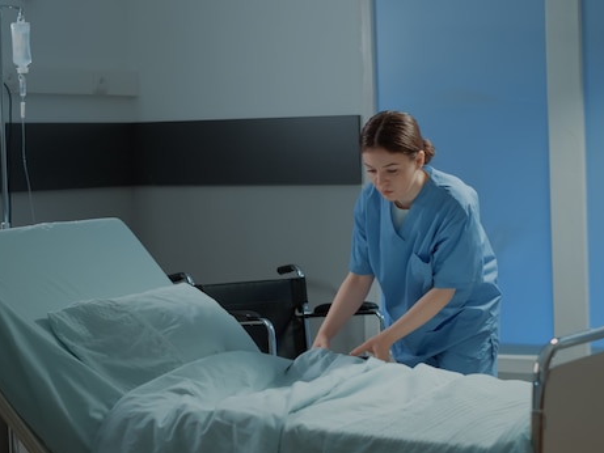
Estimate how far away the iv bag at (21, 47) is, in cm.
425.0
